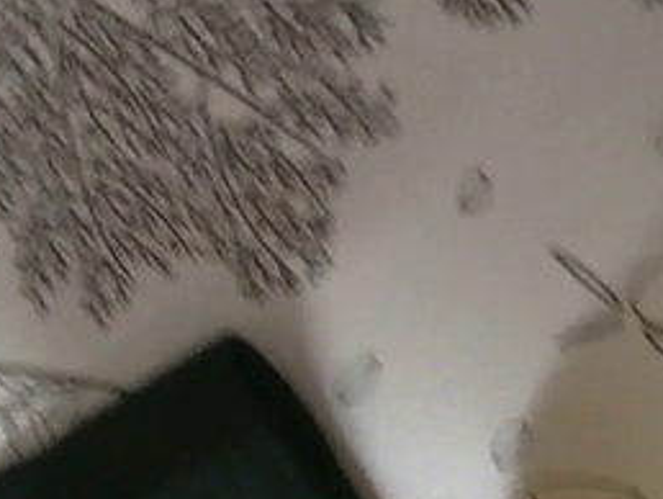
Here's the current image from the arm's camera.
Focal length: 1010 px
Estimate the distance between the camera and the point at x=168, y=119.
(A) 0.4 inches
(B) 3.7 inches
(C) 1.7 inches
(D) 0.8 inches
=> B
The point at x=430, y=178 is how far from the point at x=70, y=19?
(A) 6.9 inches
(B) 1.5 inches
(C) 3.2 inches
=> B
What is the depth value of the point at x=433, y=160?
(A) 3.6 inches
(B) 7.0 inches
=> A
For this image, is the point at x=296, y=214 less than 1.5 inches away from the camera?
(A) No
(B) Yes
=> A
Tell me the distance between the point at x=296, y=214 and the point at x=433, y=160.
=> 0.5 inches.
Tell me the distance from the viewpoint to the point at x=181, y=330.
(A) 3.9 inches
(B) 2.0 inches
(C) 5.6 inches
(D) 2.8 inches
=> A
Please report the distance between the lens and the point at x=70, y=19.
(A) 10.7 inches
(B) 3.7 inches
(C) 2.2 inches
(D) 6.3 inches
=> B
